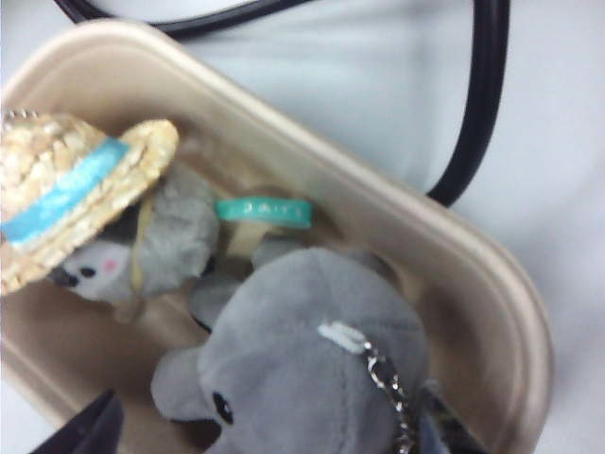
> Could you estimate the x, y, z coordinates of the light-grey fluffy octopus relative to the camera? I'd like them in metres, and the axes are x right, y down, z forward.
-0.001, 0.029, 0.093
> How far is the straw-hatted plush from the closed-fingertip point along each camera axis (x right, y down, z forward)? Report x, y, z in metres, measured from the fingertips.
-0.050, -0.041, 0.015
